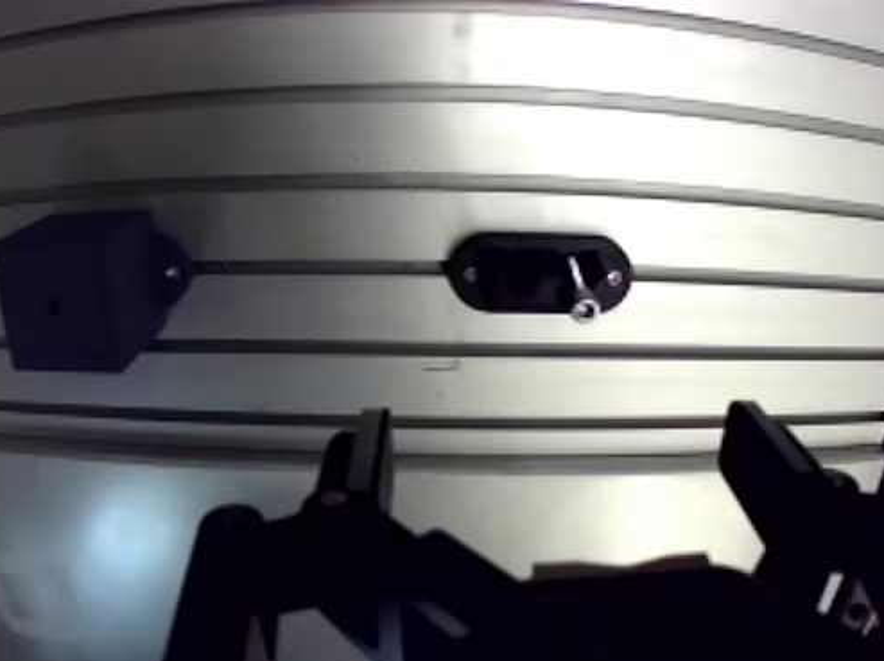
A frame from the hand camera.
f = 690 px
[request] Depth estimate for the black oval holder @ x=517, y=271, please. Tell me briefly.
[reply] The distance between the lens and the black oval holder @ x=517, y=271 is 38 cm.
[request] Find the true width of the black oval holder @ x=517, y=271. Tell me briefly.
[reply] The estimated width of the black oval holder @ x=517, y=271 is 4 cm.
